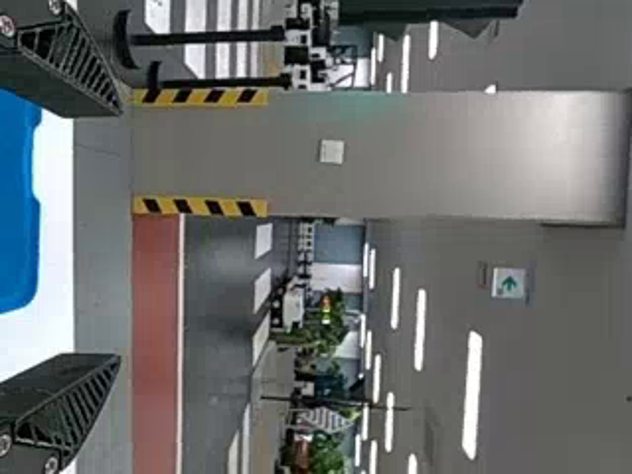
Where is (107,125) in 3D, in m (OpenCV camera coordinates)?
(-1.100, -0.591, 2.156)

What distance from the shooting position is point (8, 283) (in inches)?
17.03

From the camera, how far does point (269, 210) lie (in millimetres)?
2425

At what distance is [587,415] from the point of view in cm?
263.2

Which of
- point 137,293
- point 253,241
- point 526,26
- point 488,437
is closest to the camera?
point 137,293

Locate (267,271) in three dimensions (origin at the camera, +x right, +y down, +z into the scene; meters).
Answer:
(-0.995, 0.698, 8.625)

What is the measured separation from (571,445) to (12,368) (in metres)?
3.21

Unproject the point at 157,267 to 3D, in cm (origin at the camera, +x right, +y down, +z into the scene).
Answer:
(-115.9, 22.2, 302.0)

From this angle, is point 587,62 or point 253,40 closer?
point 253,40

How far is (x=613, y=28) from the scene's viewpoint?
2534 mm

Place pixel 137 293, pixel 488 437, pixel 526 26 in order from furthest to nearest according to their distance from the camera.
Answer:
pixel 488 437, pixel 526 26, pixel 137 293

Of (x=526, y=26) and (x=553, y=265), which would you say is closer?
(x=553, y=265)

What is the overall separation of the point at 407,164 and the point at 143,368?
214.6 cm

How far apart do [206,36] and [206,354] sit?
3105mm

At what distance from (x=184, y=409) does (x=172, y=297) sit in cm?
107.4

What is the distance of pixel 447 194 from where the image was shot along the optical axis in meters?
2.39

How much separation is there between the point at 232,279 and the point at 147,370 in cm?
258.7

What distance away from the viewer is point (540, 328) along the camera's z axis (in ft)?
10.54

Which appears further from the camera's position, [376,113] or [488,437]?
[488,437]

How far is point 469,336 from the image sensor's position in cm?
471.0

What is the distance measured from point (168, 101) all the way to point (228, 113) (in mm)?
363

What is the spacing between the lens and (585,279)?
2698mm

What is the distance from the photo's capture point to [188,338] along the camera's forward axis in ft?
12.11
